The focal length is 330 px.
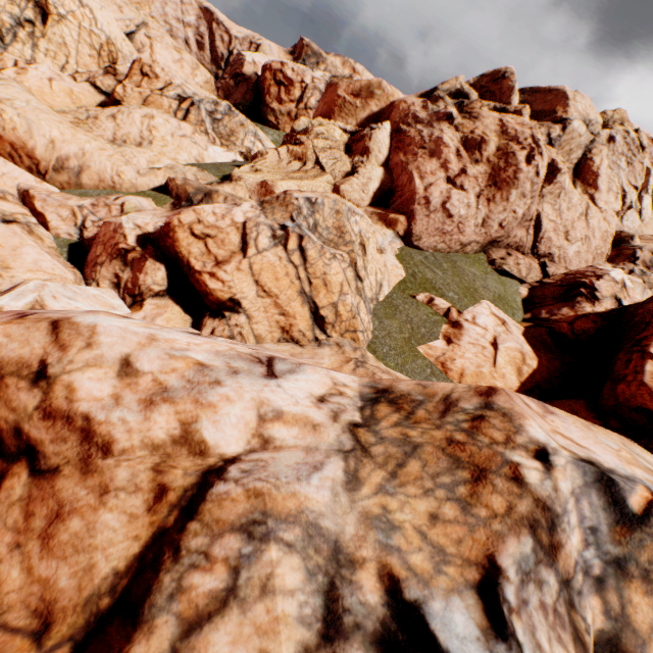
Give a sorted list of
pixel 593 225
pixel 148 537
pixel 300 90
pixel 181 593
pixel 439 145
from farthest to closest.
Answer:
pixel 300 90 → pixel 593 225 → pixel 439 145 → pixel 148 537 → pixel 181 593

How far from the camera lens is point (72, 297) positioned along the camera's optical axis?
674cm

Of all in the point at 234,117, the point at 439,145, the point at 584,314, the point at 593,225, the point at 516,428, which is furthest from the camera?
the point at 234,117

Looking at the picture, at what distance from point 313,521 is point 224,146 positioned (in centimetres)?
3141

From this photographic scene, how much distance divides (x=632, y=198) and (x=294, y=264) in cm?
2336

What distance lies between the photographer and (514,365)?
33.6 ft

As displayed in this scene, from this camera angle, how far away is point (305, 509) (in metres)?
2.79

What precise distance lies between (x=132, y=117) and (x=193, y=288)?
9731mm

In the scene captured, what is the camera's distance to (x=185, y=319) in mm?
8141

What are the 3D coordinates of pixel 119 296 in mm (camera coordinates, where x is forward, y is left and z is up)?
(8031, 5082, 740)

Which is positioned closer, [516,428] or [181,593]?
[181,593]

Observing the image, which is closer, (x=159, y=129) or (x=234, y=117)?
(x=159, y=129)

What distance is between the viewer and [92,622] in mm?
2459

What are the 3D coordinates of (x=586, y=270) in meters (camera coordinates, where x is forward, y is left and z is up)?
(13.38, -10.64, 2.28)

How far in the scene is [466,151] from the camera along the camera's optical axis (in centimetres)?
1359

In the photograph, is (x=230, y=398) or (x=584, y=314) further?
(x=584, y=314)

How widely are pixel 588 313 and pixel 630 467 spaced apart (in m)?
9.47

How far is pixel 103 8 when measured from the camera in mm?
36312

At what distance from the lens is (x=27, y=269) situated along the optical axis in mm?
7383

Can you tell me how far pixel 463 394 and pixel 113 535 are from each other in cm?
401

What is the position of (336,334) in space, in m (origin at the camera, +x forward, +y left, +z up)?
(9.16, -0.27, -0.21)

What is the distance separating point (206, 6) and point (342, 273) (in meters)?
103

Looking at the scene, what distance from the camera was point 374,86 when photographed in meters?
16.2
